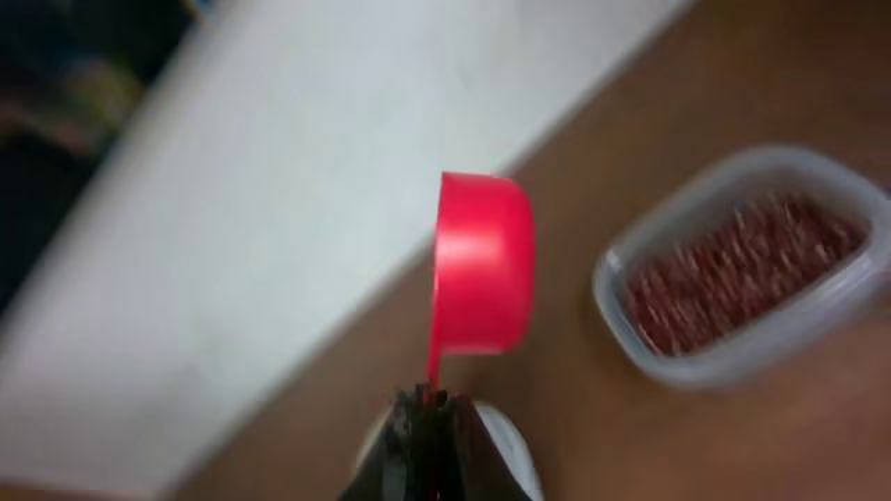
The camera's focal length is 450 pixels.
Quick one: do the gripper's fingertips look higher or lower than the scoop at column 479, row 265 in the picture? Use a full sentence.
In the picture, the gripper's fingertips appear lower than the scoop at column 479, row 265.
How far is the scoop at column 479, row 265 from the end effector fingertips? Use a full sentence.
The gap from the gripper tips to the scoop at column 479, row 265 is around 0.033 m.
